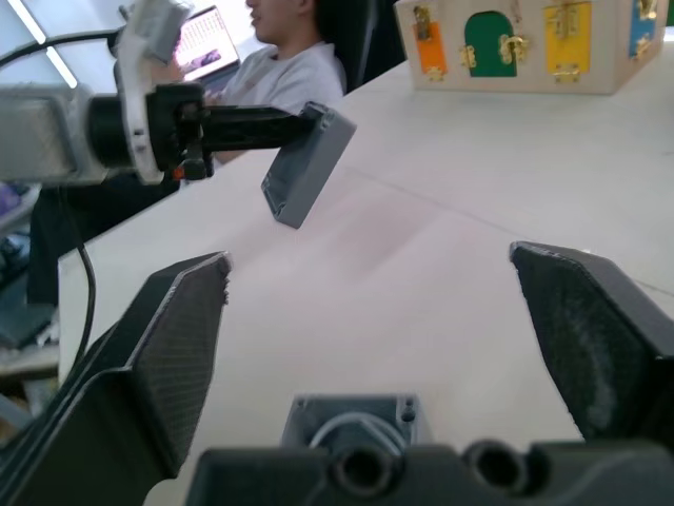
Input: which one closer to camera, point (95, 351) or point (266, 193)? Tell me briefly.
Output: Looking at point (95, 351) and point (266, 193), what sits nearer the lens is point (95, 351).
Input: How far does point (177, 151) sit from point (266, 193)? Tell me briefly.
Output: A string stretched from point (266, 193) to point (177, 151) would measure 2.5 inches.
Input: Is point (558, 252) less than 4.2 inches from the camera?
Output: Yes
